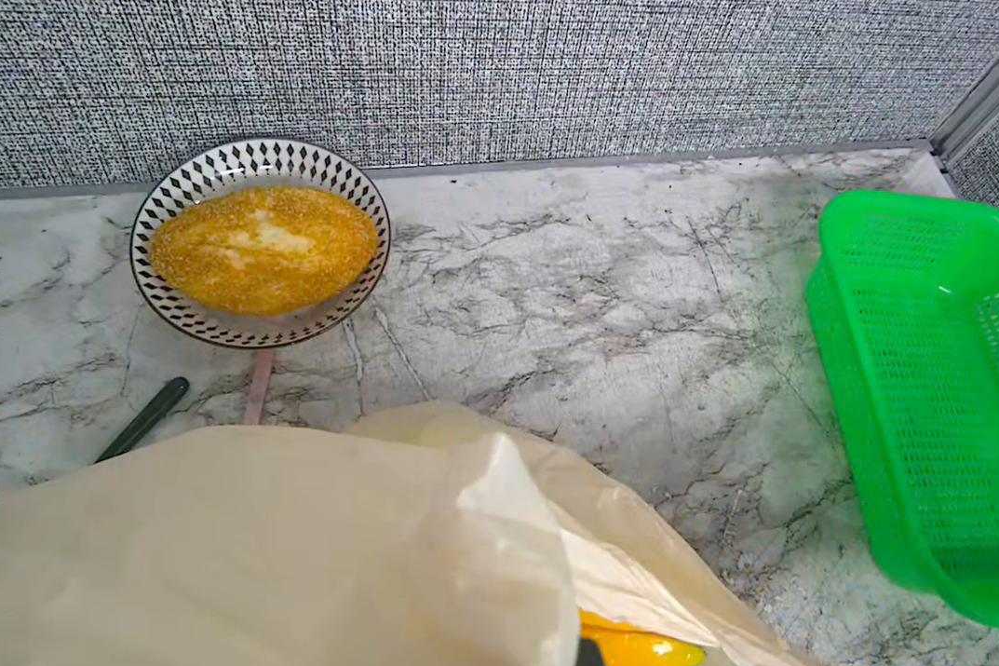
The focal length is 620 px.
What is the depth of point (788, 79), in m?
0.703
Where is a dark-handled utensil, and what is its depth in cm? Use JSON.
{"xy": [175, 387], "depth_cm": 48.4}
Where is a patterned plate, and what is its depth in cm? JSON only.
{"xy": [268, 161], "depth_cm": 57.4}
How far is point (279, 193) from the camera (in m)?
0.516
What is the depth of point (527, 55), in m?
0.593
